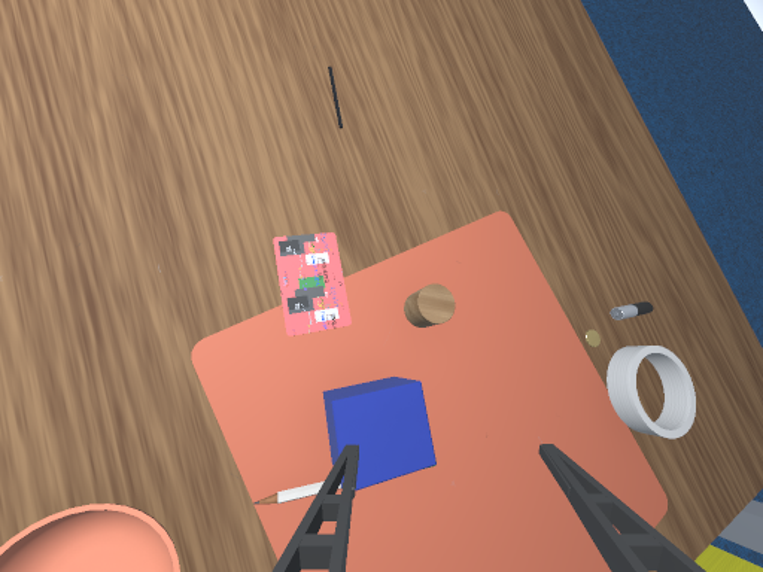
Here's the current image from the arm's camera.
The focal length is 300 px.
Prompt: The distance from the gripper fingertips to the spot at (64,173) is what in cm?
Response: 32 centimetres.

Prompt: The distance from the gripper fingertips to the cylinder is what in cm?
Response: 13 centimetres.

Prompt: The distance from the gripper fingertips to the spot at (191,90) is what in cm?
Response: 35 centimetres.

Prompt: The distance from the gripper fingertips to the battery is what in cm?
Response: 33 centimetres.

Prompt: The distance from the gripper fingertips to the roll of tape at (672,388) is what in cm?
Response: 36 centimetres.

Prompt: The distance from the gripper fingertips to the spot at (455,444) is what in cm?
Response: 15 centimetres.

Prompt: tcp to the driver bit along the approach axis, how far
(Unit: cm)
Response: 23 centimetres.

